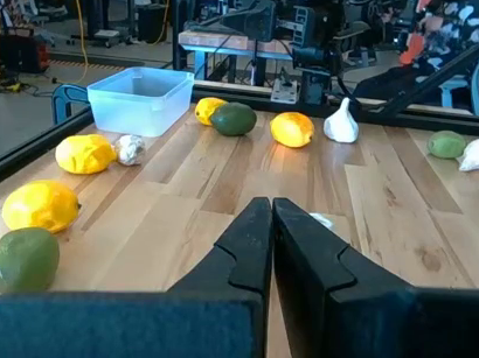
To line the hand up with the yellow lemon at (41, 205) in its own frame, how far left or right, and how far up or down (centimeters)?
Move 18.7 centimeters to the left and 10.4 centimeters down.
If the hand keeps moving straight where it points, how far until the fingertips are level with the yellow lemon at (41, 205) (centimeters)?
It's 20.0 centimeters.
